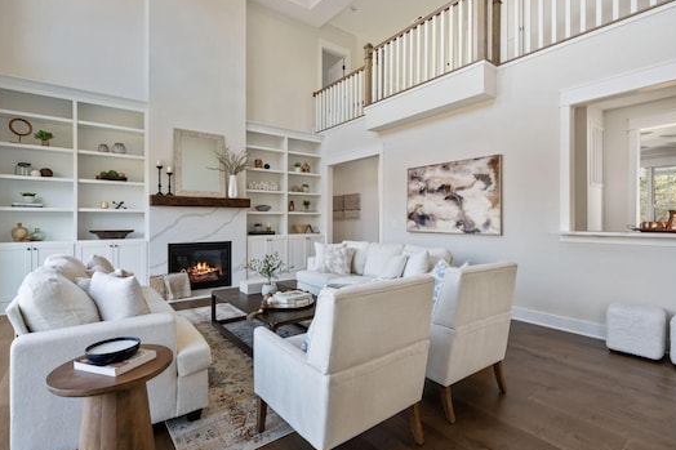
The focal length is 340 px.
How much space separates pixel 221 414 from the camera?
211cm

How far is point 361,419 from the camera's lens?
5.19ft

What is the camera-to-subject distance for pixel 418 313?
170 cm

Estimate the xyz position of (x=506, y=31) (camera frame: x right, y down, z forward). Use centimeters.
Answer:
(212, -244, 422)

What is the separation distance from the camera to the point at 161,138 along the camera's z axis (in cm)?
526

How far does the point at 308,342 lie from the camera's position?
159 cm

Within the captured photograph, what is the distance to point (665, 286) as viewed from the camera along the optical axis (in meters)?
3.06

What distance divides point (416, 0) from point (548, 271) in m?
5.81

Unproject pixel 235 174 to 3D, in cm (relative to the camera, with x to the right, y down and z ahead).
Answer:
(-174, -86, 580)

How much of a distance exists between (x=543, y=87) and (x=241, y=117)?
4.61 meters

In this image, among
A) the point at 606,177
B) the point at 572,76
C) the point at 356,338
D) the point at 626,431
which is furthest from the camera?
the point at 606,177

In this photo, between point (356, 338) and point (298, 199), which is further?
point (298, 199)

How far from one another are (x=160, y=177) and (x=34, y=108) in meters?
1.80

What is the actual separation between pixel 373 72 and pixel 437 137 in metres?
1.69

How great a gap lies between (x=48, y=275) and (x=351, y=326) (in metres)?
1.72

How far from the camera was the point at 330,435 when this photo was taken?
4.80ft

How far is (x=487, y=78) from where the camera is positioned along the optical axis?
4.08 m

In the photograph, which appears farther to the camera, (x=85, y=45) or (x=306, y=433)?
(x=85, y=45)

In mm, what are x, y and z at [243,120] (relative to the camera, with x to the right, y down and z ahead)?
(-1682, -1862, 6038)

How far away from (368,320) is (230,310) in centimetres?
339

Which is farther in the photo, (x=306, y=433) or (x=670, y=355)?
(x=670, y=355)

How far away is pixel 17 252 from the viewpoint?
13.9 feet

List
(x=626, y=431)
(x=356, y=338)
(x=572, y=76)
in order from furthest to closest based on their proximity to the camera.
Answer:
1. (x=572, y=76)
2. (x=626, y=431)
3. (x=356, y=338)
